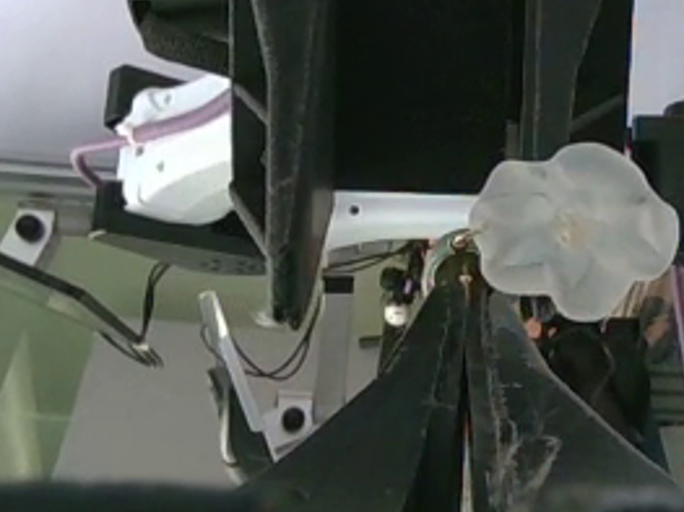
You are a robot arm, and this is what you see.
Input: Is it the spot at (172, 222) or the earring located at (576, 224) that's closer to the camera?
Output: earring located at (576, 224)
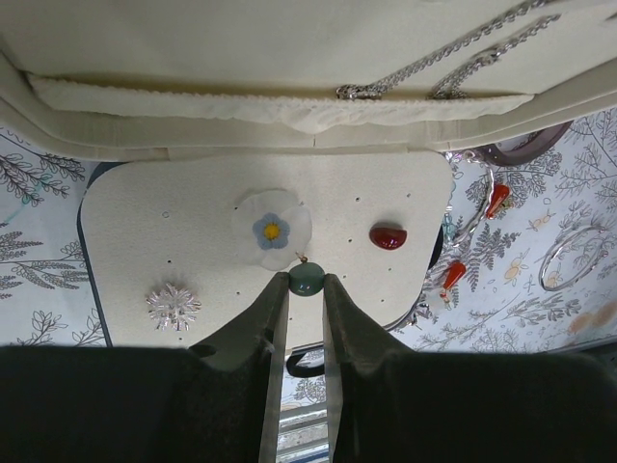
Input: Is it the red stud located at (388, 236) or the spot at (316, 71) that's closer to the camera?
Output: spot at (316, 71)
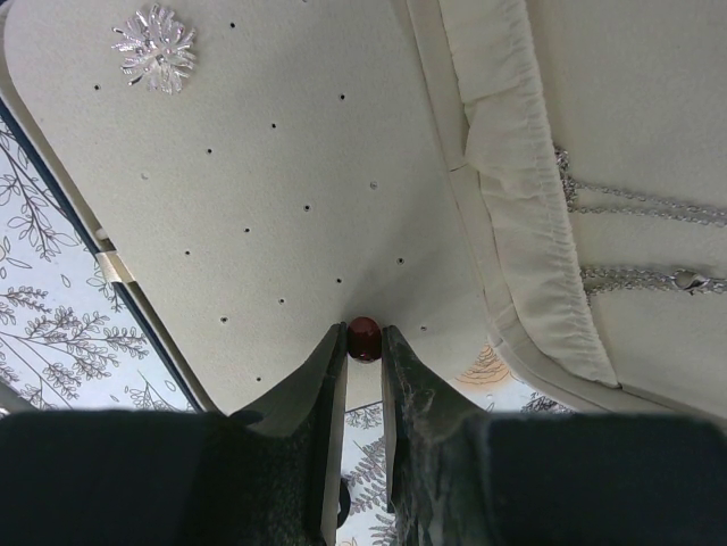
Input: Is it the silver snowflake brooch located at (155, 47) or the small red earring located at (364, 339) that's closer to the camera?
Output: silver snowflake brooch
